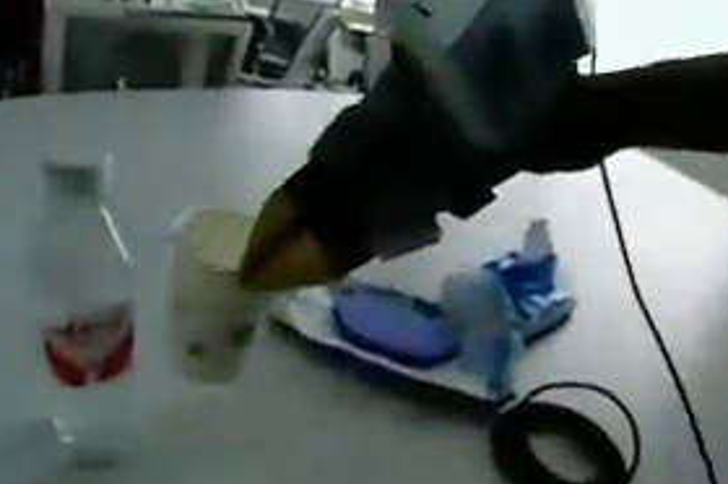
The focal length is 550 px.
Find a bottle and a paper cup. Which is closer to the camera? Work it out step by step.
Bottle: pixel (81, 258), depth ≈ 22.9 cm
Paper cup: pixel (214, 310), depth ≈ 29.5 cm
Compare the depths: 22.9 < 29.5
Closer: bottle
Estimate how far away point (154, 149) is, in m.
0.713
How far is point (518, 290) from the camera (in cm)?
52.1
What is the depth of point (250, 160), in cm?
72.7
